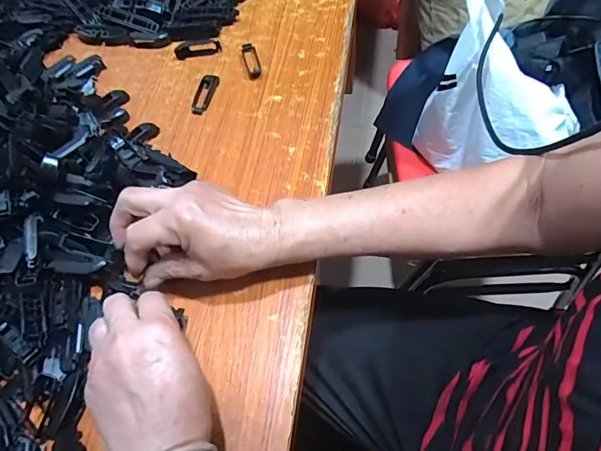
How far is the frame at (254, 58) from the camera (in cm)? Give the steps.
Opposite edges: (245, 43), (257, 78)
Physical size ≈ 4.5 cm
Size in pixels = sqrt((257 - 245)^2 + (78 - 43)^2) = 37 px
Focal length ≈ 440 px
Distance = focal length * physical size / size in pixels = 440 * 4.5 / 37 = 53.5 cm
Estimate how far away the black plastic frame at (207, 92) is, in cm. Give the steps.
Opposite edges: (213, 75), (195, 114)
Physical size ≈ 5.1 cm
Size in pixels = sqrt((213 - 195)^2 + (114 - 75)^2) = 43 px
Distance = focal length * physical size / size in pixels = 440 * 5.1 / 43 = 52.2 cm
